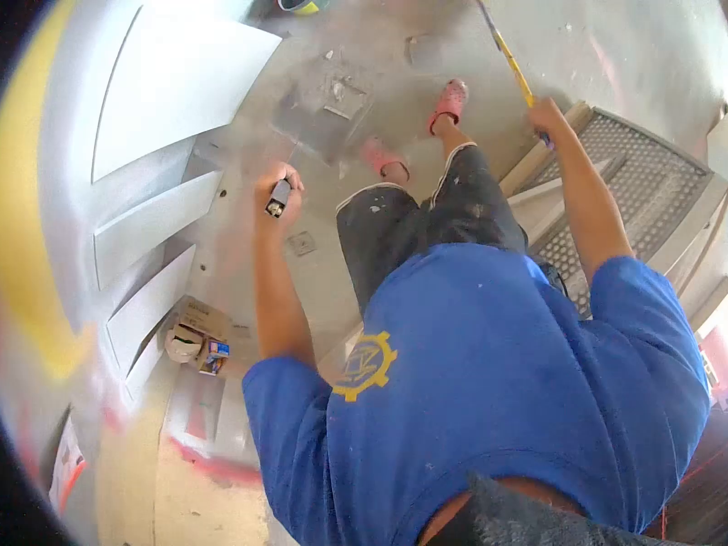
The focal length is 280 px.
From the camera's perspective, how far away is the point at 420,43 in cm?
81.2

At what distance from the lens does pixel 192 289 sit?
1572mm

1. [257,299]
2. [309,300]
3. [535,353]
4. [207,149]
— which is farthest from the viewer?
[309,300]

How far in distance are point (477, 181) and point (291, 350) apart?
1.736ft

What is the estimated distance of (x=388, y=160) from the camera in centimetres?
109.2

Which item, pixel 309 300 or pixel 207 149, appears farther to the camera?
pixel 309 300

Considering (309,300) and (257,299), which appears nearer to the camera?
(257,299)

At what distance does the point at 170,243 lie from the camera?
122.0 centimetres

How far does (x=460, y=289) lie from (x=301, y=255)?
122.1cm

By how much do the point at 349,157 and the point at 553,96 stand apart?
3.282 ft

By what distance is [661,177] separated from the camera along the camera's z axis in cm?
51.0

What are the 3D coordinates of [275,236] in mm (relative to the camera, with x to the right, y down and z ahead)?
(-124, -49, 374)

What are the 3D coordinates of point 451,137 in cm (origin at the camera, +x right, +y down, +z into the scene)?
(27.7, -44.5, 80.9)

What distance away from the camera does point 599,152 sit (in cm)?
78.7

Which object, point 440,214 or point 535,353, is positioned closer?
point 535,353

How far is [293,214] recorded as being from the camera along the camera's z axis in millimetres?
381

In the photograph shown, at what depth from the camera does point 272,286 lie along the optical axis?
1.294 ft

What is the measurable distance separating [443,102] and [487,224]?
0.675m

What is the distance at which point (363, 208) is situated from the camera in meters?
0.722

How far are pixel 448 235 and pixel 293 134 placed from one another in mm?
792

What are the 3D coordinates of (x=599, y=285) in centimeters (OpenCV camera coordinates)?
(25.5, 1.8, 22.6)

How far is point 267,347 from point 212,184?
3.362 ft

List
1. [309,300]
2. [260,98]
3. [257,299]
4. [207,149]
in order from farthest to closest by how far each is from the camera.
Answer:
[309,300]
[207,149]
[260,98]
[257,299]
